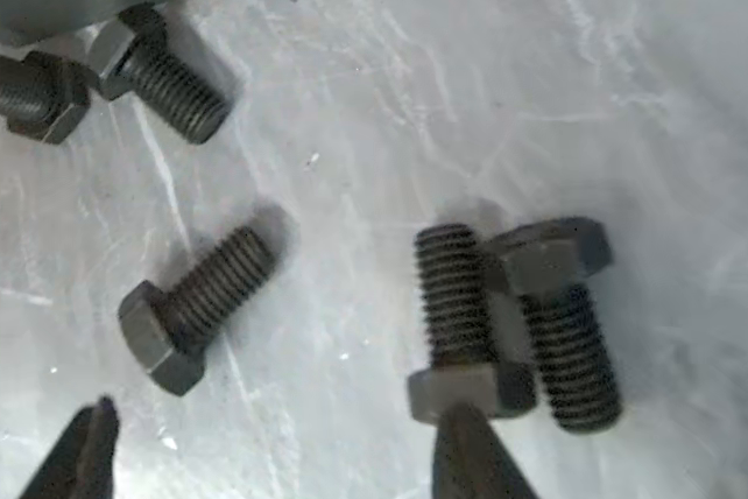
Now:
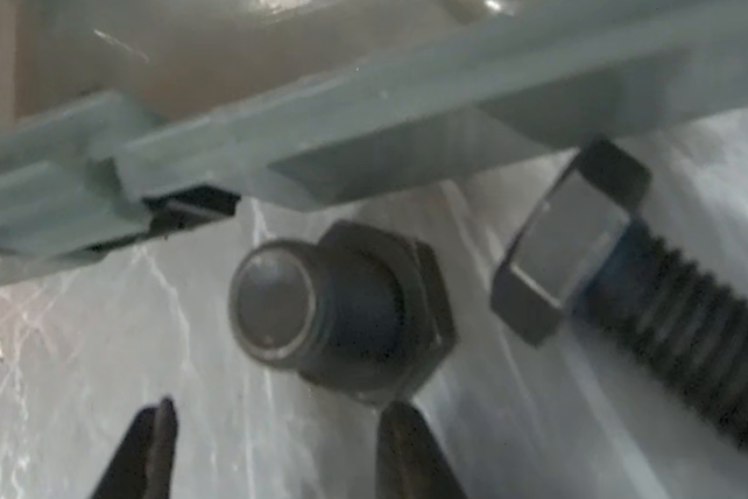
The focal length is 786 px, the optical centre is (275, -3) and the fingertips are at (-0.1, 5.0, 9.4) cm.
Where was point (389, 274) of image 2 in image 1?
[51, 74]
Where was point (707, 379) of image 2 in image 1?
[164, 105]
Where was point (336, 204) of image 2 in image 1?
[32, 43]
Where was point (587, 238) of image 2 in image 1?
[117, 44]
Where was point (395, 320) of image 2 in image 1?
[49, 95]
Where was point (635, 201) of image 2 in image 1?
[144, 28]
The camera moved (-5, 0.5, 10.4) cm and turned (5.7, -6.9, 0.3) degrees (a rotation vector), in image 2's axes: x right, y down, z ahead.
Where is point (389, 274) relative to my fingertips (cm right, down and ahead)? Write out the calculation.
Same point in image 1: (51, 74)
Lens distortion: small
With the camera's turn undone = (51, 74) rotated by (-5.7, 6.9, -0.3) degrees = (149, 152)
Disparity in x = 149 − 389 = -240 px
Pixels from centre = 149 − 275 = -126 px
Depth = (focal length × move right − pixels from centre × move ahead) ÷ disparity = (786 × (-5) − (-126) × 10.4) ÷ (-240) = (-3930 − (-1310.4)) ÷ (-240) = -2619.6 ÷ (-240) = 10.9 cm
Right of the camera ≈ 1.6 cm
Down from the camera ≈ 3.6 cm
From the fingertips = (right, down, depth) − fingertips = (1.6, 3.6, 10.9) − (-0.1, 5.0, 9.4) = (1.7, -1.4, 1.5) cm
Between the fingers? no
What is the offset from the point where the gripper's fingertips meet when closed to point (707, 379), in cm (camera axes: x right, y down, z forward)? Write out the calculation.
Same point in image 1: (164, 105)
Lens distortion: small
With the camera's turn undone = (164, 105) rotated by (-5.7, 6.9, -0.3) degrees = (259, 185)
Disparity in x = 259 − 707 = -448 px
Pixels from centre = 259 − 275 = -16 px
Depth = (focal length × move right − pixels from centre × move ahead) ÷ disparity = (786 × (-5) − (-16) × 10.4) ÷ (-448) = (-3930 − (-166.4)) ÷ (-448) = -3763.6 ÷ (-448) = 8.4 cm
Right of the camera ≈ 4.6 cm
Down from the camera ≈ 3.8 cm
From the fingertips = (right, down, depth) − fingertips = (4.6, 3.8, 8.4) − (-0.1, 5.0, 9.4) = (4.7, -1.2, -1.0) cm
Between the fingers? maybe
